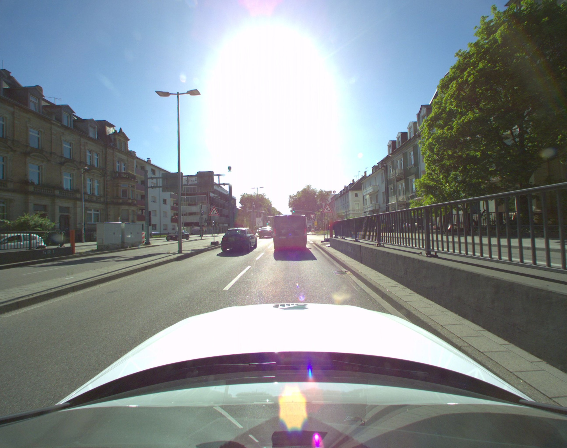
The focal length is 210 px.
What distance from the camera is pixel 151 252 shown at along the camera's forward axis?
14.6 m

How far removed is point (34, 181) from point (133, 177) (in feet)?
36.9

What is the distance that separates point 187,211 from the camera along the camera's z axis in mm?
69565

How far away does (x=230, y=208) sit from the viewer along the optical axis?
21.0 meters

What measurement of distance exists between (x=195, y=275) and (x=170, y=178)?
60.9ft

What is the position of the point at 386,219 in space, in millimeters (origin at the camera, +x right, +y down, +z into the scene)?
(2822, -86, 6034)

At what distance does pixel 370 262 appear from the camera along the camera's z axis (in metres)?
6.51

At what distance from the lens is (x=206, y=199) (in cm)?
6982

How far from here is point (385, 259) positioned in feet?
17.9

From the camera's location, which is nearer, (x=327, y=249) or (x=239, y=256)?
(x=239, y=256)

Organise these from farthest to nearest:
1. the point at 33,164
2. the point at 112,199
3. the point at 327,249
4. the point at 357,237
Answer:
the point at 112,199, the point at 33,164, the point at 327,249, the point at 357,237

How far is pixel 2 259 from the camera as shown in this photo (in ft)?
34.2

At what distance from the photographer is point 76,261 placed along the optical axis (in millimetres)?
11434

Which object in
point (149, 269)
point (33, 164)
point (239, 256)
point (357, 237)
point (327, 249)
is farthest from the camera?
point (33, 164)

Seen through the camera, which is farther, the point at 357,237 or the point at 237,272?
the point at 357,237

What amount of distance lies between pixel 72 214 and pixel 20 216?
524 centimetres

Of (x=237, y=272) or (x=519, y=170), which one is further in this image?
(x=519, y=170)

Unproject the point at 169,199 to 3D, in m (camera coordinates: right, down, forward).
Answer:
(-26.53, -5.15, 47.57)

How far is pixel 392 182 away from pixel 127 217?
1684 inches

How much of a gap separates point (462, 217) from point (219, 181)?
810 inches

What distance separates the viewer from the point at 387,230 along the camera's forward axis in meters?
6.04

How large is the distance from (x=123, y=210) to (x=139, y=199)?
7663mm

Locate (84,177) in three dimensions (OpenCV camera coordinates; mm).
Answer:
(-27228, -5951, 28390)
